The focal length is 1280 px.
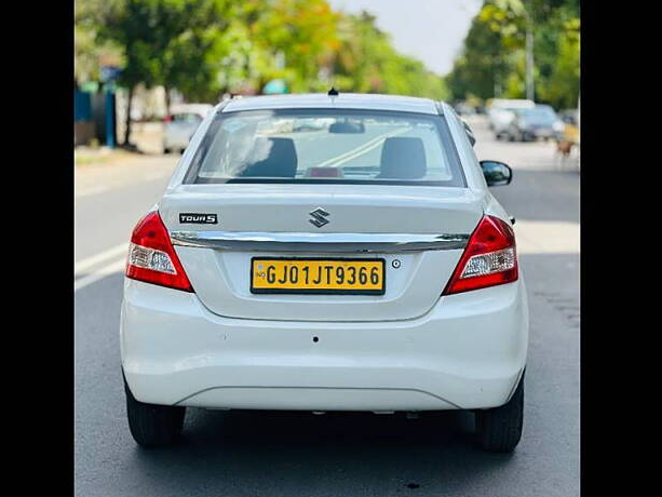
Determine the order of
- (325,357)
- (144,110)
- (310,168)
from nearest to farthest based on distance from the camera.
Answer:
(325,357) → (310,168) → (144,110)

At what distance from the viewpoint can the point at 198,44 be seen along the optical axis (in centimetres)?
4113

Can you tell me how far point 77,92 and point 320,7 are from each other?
116 feet

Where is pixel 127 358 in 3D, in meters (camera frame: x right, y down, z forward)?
(-0.78, 0.42, 4.94)

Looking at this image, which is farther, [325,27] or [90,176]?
[325,27]

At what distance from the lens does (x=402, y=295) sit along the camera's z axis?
4.74m

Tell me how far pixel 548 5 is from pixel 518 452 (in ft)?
83.1

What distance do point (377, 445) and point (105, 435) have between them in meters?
1.22

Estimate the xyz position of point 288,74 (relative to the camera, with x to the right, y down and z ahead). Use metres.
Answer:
(-2.17, -9.00, 65.91)

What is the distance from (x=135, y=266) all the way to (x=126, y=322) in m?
0.22

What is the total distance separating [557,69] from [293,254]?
227 feet

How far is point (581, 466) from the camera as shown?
5259mm

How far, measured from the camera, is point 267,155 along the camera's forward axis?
18.4ft

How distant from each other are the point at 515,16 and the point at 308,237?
2689 centimetres

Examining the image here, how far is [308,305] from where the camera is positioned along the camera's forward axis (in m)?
4.73

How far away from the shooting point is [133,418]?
5300 millimetres

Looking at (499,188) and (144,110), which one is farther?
(144,110)

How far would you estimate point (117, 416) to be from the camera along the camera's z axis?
19.9 ft

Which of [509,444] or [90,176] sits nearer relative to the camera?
[509,444]

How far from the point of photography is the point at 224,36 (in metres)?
41.7

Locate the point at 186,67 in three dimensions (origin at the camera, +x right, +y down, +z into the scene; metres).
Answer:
(-4.58, -5.72, 40.38)

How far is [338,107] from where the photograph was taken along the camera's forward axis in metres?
5.84

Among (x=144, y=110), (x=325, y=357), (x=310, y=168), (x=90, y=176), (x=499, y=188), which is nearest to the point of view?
(x=325, y=357)
